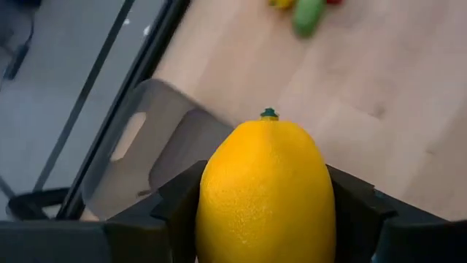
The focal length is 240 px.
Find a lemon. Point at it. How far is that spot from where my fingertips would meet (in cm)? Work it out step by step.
Where the fingertips would meet: pixel (257, 175), depth ≈ 11.0 cm
Lemon: pixel (266, 218), depth ≈ 6.5 cm
Ahead = object depth − fingertip depth = 6.5 − 11.0 = -4.5 cm
Right of the fingertips ≈ -0.2 cm
Down from the fingertips ≈ 0.4 cm
Distance = √(ahead² + right² + down²) = √((-4.5)² + (-0.2)² + 0.4²) = 4.5 cm
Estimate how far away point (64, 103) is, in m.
1.667
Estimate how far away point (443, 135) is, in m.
0.201
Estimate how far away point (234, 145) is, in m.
0.079
